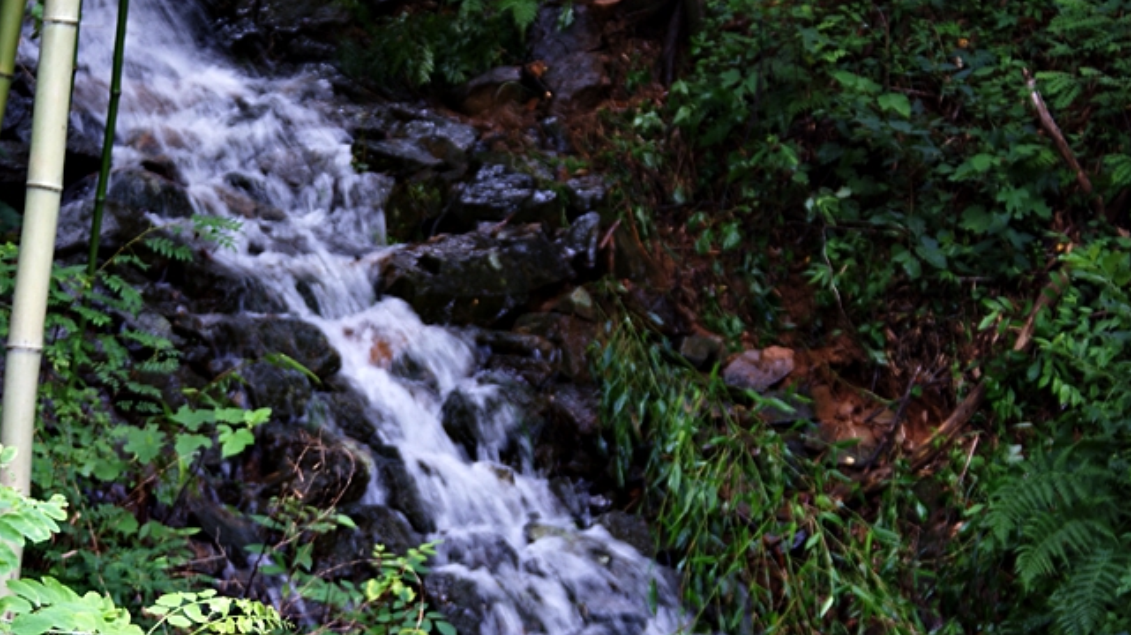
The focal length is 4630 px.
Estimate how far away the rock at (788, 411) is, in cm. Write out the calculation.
Edges: (759, 416), (809, 402)
Real size ≈ 14.3 cm
Apparent size = sqrt((809 - 759)^2 + (416 - 402)^2) = 52 px
Distance = focal length * real size / apparent size = 4630 * 14.3 / 52 = 1273.2 cm
